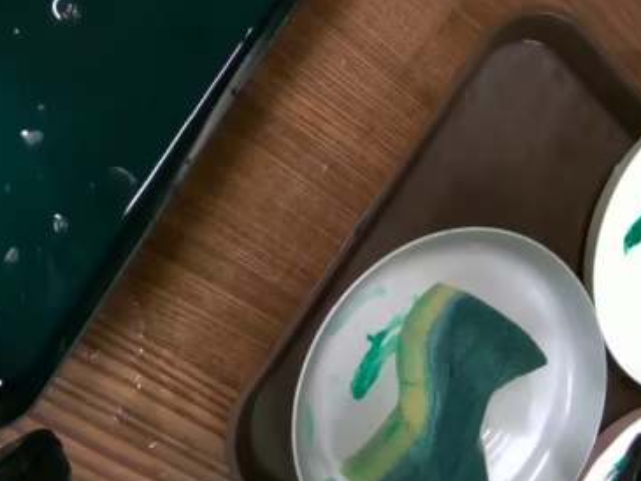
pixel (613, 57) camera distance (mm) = 324
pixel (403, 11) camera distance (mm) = 284
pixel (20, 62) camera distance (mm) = 235
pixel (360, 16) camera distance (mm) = 278
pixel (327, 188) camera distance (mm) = 279
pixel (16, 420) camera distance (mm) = 223
